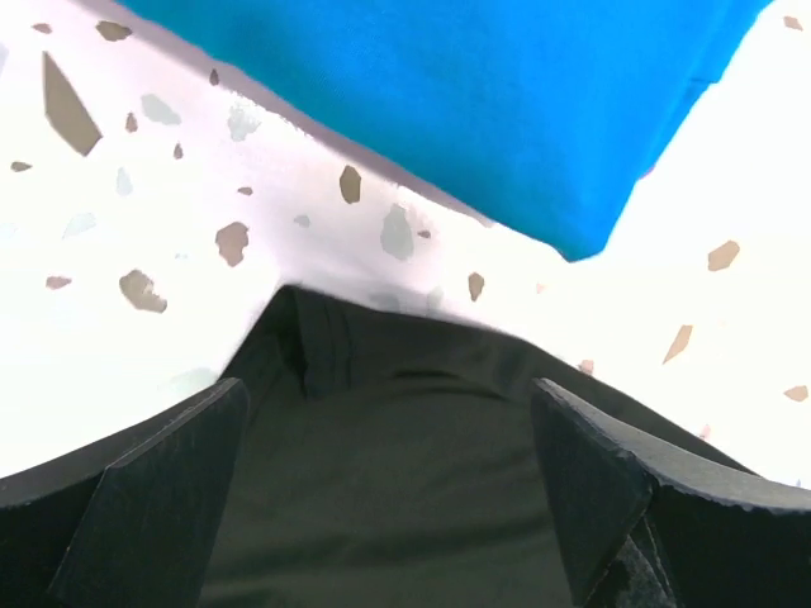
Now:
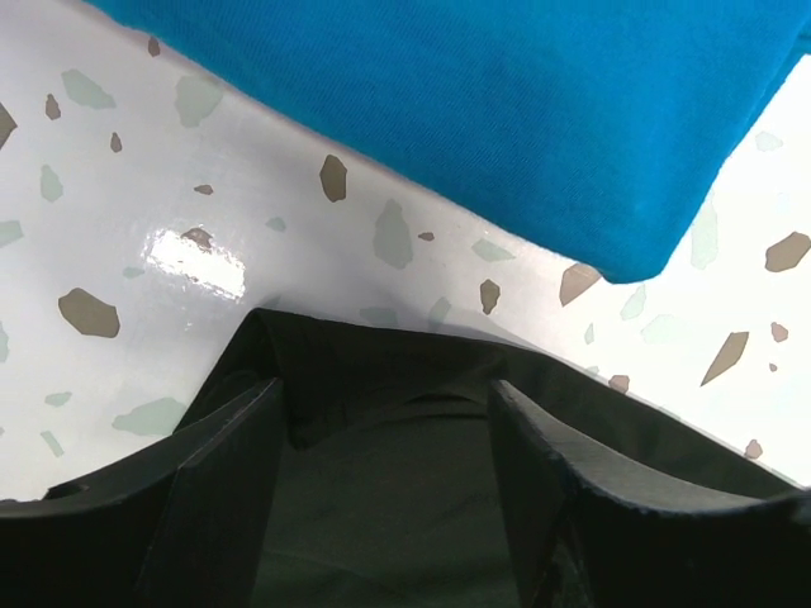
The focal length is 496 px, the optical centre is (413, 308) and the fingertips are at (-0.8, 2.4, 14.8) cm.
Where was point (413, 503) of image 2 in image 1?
[409, 471]
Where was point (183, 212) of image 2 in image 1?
[227, 208]
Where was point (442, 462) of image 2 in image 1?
[435, 434]
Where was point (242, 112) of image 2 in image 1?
[281, 129]
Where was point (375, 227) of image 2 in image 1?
[383, 225]
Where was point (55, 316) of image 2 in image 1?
[116, 292]
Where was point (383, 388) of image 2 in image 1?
[387, 362]
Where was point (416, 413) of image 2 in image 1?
[413, 388]
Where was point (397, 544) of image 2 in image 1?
[393, 509]
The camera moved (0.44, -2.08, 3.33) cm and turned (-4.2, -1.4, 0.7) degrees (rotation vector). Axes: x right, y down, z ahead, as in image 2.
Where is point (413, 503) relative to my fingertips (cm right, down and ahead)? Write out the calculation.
In image 1: (409, 471)
Lens distortion: small
Without the rotation = (409, 471) rotated by (4.2, 1.4, -0.7) degrees = (423, 432)
Parallax in y = 432 − 503 = -71 px
Pixels from centre = 432 − 308 = 124 px
Depth = (focal length × move down − pixels from centre × move ahead) ÷ parallax = (496 × (-2.08) − 124 × 3.33) ÷ (-71) = (-1031.68 − 412.92) ÷ (-71) = -1444.6 ÷ (-71) = 20.3 cm
Right of the camera = (x − centre x) × depth ÷ focal length = (413 − 413) × 20.3 ÷ 496 = 0.0 cm
Down from the camera = (y − centre y) × depth ÷ focal length = (503 − 308) × 20.3 ÷ 496 = 8.0 cm
From the fingertips = (right, down, depth) − fingertips = (0.0, 8.0, 20.3) − (-0.8, 2.4, 14.8) = (0.8, 5.6, 5.5) cm
If I closed now, would that point be between the fingertips? no
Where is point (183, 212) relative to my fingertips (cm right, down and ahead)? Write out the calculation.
In image 1: (227, 208)
Lens distortion: small
Without the rotation = (227, 208) rotated by (4.2, 1.4, -0.7) degrees = (236, 173)
Parallax in x = 236 − 183 = 53 px
Pixels from centre = 236 − 413 = -177 px
Depth = (focal length × move right − pixels from centre × move ahead) ÷ parallax = (496 × 0.44 − (-177) × 3.33) ÷ 53 = (218.24 − (-589.41)) ÷ 53 = 807.65 ÷ 53 = 15.2 cm
Right of the camera = (x − centre x) × depth ÷ focal length = (183 − 413) × 15.2 ÷ 496 = -7.0 cm
Down from the camera = (y − centre y) × depth ÷ focal length = (212 − 308) × 15.2 ÷ 496 = -2.9 cm
From the fingertips = (right, down, depth) − fingertips = (-7.0, -2.9, 15.2) − (-0.8, 2.4, 14.8) = (-6.2, -5.3, 0.4) cm
If I closed now, would that point be between the fingertips? no
